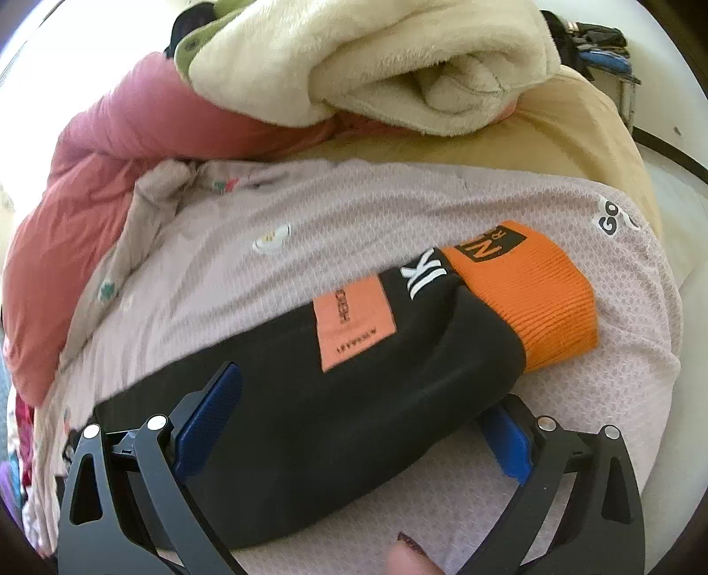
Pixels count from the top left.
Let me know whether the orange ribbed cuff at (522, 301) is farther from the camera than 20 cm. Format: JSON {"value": false}
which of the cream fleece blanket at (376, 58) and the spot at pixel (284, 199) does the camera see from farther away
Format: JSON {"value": "spot at pixel (284, 199)"}
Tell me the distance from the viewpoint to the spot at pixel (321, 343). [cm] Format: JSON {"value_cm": 13.3}
